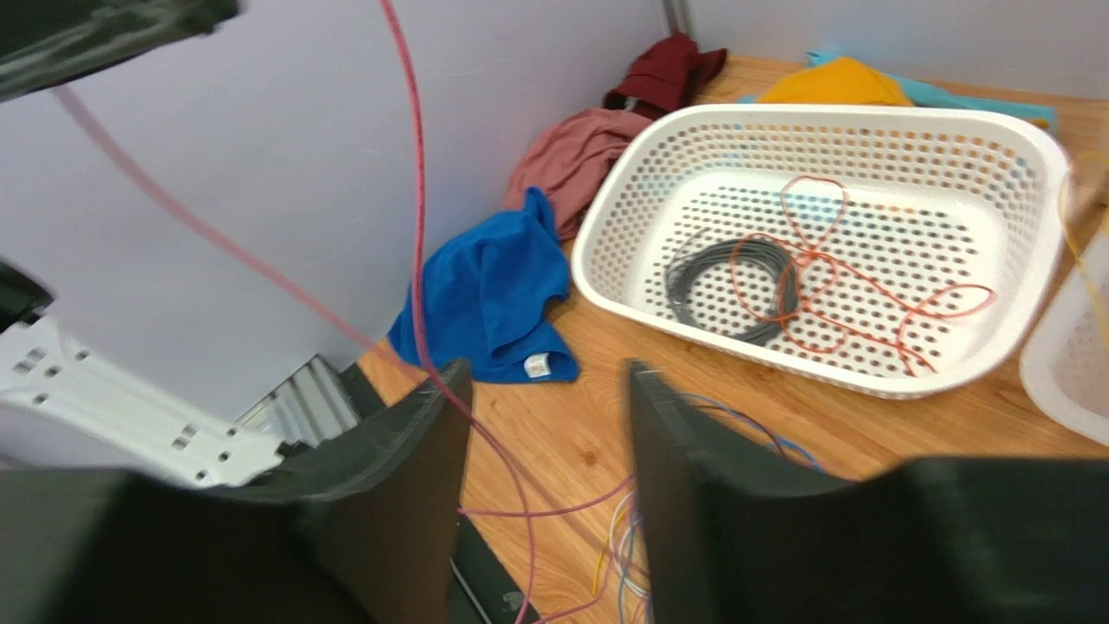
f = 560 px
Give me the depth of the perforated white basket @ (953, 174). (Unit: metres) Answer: I'd estimate 0.463 metres.
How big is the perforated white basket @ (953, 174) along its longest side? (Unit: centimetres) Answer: I'd put the perforated white basket @ (953, 174) at 35.7 centimetres.
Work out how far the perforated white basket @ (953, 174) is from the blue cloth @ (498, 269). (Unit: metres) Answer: It's about 0.448 metres.
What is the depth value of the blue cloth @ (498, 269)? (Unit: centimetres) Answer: It's 65.8 centimetres away.
